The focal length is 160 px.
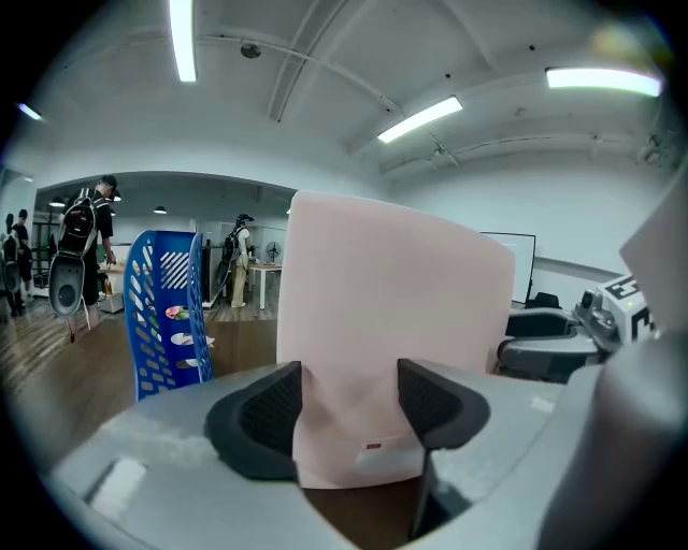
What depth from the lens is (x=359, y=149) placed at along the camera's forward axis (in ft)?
8.435

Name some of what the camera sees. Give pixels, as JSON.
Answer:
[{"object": "folder", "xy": [386, 321]}]

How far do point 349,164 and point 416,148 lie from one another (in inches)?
51.96

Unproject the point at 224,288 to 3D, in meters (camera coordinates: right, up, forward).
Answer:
(-2.533, -0.168, 2.820)

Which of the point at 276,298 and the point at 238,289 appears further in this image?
the point at 276,298

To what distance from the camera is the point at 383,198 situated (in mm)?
3415

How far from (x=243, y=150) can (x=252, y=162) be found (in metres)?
0.258

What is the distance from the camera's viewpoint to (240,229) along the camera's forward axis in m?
2.283

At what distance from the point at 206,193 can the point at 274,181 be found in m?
3.886

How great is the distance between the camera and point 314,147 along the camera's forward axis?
96.39 inches

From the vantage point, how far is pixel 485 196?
1.884 meters

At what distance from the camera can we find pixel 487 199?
1.862 meters

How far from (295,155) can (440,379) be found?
10.861 ft

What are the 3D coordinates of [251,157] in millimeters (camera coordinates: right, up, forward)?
(-1552, 1958, 1977)

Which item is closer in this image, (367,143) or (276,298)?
(367,143)

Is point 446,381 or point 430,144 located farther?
point 430,144

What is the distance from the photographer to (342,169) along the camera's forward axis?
2.815 metres

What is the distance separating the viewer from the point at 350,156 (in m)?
2.836
